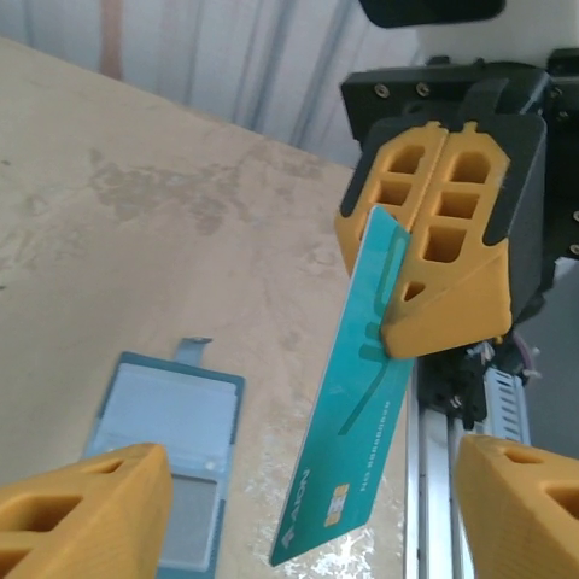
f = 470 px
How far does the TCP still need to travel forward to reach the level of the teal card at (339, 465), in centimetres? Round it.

2 cm

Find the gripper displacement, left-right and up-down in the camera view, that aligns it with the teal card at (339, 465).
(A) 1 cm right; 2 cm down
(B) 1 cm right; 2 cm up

A

